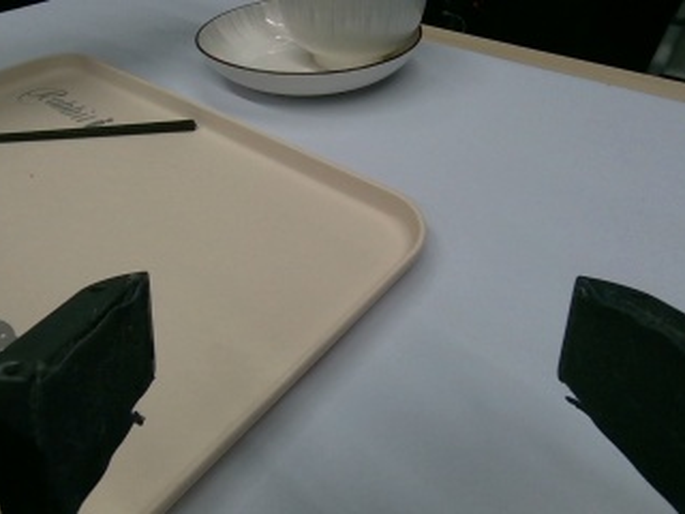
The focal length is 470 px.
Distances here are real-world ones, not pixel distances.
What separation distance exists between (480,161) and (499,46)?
0.184m

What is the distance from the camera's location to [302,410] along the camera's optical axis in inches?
6.90

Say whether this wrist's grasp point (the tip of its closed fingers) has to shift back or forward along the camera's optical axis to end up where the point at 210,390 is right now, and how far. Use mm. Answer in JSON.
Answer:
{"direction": "forward", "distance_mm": 64}

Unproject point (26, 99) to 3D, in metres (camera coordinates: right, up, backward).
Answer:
(-0.251, 0.125, -0.350)

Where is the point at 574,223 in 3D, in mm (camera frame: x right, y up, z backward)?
(121, 17, -253)

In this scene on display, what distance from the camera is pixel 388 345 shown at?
7.74 inches

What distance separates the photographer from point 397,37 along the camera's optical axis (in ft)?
1.110

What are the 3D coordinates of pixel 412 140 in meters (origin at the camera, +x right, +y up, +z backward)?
(0.045, 0.077, -0.310)

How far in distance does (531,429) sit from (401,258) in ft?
0.302

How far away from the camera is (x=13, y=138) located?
1.005 ft

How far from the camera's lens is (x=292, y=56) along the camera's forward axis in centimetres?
38.9

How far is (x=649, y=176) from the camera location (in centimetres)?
28.2

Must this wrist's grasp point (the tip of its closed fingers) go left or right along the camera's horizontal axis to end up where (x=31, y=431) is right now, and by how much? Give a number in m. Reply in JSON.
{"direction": "left", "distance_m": 0.039}

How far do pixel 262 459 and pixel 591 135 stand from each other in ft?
0.935

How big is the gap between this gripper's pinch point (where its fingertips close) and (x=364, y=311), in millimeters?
89

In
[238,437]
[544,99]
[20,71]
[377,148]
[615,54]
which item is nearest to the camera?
[238,437]

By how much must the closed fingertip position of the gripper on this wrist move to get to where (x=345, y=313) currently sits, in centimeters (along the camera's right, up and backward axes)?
(0.0, -1.7, -8.1)

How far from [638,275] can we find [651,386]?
6.88 inches

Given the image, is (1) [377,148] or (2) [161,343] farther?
(1) [377,148]

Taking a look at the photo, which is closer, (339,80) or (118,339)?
(118,339)

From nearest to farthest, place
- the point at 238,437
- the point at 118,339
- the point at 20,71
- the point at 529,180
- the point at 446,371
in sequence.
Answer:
the point at 118,339 → the point at 238,437 → the point at 446,371 → the point at 529,180 → the point at 20,71

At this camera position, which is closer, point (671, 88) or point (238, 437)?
point (238, 437)

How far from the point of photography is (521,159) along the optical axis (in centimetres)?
29.3

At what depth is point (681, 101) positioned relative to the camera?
34.4 centimetres

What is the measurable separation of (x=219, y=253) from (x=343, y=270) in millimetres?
63

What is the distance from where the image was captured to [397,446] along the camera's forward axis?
167mm

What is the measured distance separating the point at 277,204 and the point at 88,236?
10.2 cm
